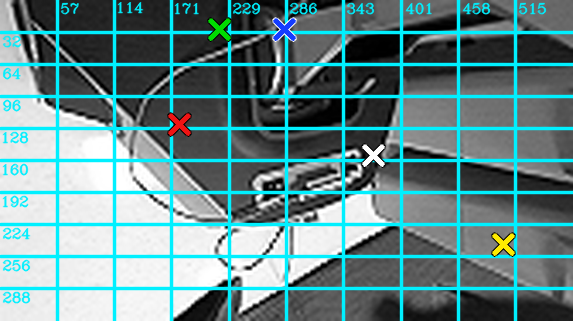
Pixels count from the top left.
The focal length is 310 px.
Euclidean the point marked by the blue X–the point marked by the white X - 32.3 cm
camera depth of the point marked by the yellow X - 81.3 cm
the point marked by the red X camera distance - 39.1 cm
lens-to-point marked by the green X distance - 40.7 cm
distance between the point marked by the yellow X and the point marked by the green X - 86.8 cm
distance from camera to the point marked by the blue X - 36.2 cm
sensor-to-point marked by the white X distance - 59.6 cm
